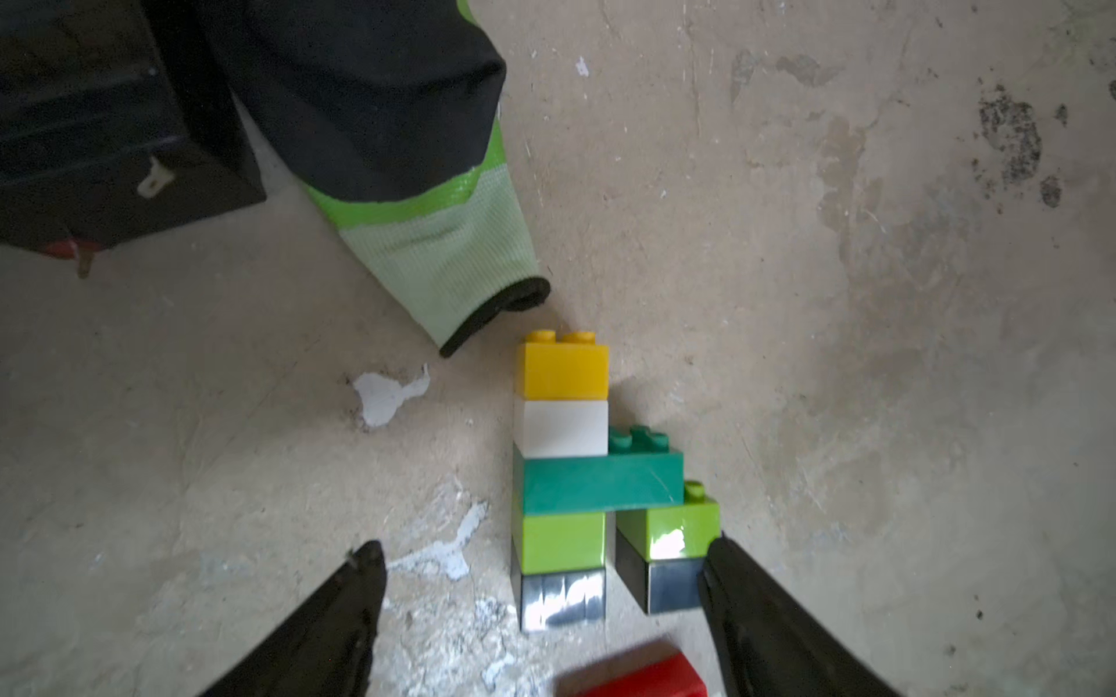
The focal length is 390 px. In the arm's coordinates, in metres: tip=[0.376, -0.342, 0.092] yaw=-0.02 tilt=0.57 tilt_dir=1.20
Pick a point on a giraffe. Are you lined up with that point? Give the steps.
Giraffe: at (597, 483)
Where the gripper would land: (526, 501)
Error right in the picture ≈ 0.027 m
Error up in the picture ≈ 0.005 m
Picture right, in the arm's axes = (cos(yaw), sin(yaw)) = (cos(-0.02), sin(-0.02)) = (1.000, -0.020)
Picture up, in the arm's axes = (-sin(yaw), cos(yaw)) = (0.020, 1.000)
Move = error right · picture right + error up · picture up = 0.027 · (1.000, -0.020) + 0.005 · (0.020, 1.000) = (0.027, 0.004) m
New position = tip + move = (0.376, -0.342) + (0.027, 0.004) = (0.403, -0.338) m
Length of the move = √(0.027² + 0.004²) = 0.027 m
Lined up (within 0.02 m)? 0.027 ≥ 0.02, so no
